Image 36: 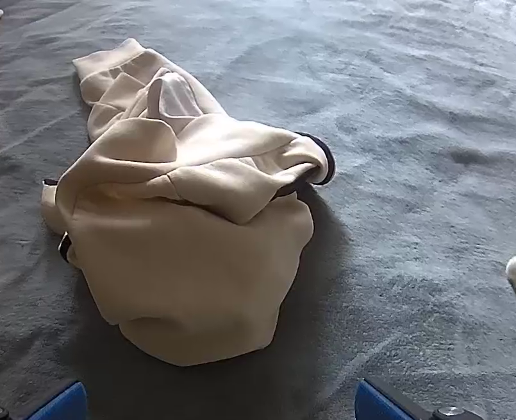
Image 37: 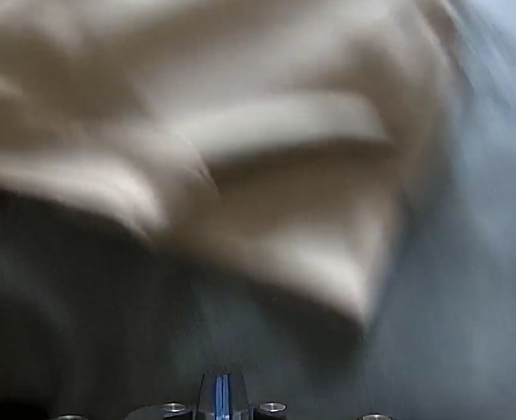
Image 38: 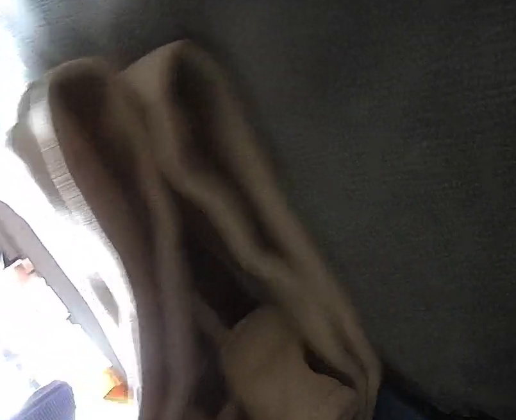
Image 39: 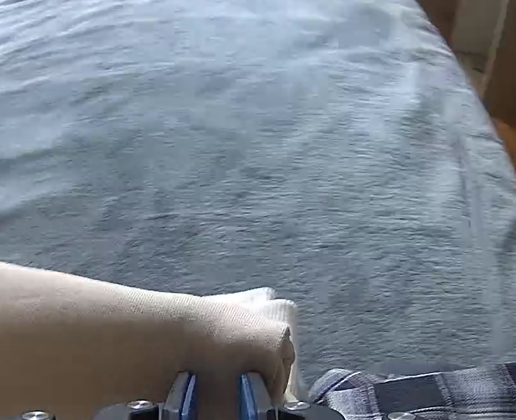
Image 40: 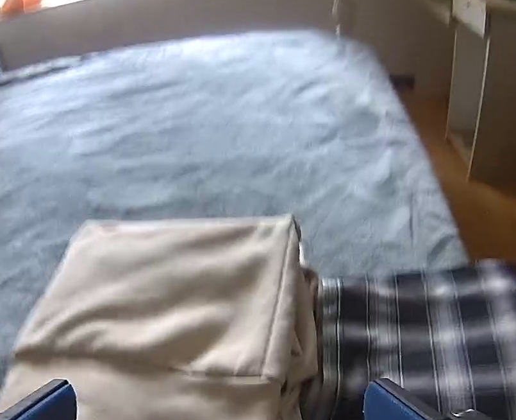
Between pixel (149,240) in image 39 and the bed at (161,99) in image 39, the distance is 0.204 meters.
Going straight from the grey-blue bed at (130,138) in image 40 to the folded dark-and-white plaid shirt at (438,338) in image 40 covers 0.834 meters.
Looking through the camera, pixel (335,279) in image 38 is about 0.121 meters away.
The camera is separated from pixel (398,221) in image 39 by 0.417 meters.
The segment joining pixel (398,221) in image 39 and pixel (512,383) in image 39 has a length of 0.245 meters.
